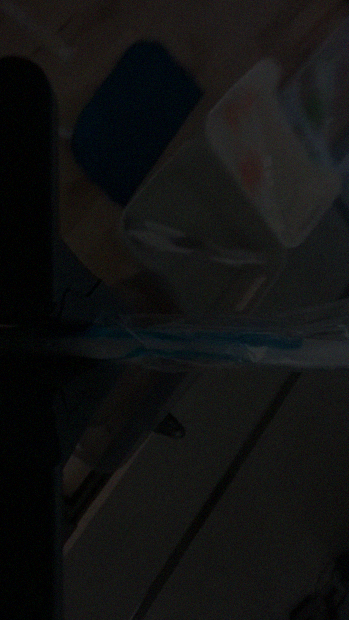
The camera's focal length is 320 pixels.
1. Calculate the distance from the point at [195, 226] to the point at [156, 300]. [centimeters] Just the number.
12.0
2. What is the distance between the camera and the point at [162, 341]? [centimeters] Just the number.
7.3
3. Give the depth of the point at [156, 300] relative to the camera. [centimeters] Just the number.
39.5
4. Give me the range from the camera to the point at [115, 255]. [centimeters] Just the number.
39.4
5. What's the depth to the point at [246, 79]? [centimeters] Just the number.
36.0
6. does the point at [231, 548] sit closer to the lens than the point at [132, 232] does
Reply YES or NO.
NO
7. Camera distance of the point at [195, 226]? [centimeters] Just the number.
43.1
